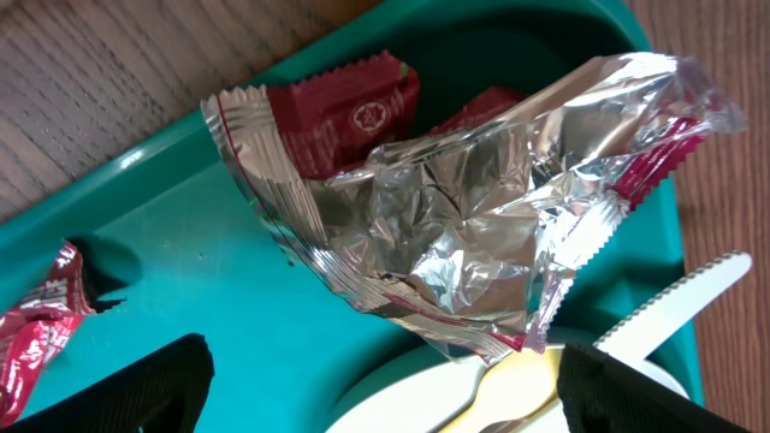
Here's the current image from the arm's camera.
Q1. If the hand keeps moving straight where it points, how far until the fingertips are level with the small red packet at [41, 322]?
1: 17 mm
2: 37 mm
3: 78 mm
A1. 2

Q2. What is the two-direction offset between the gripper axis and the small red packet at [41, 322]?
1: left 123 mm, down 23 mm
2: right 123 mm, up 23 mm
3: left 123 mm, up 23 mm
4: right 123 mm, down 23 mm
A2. 1

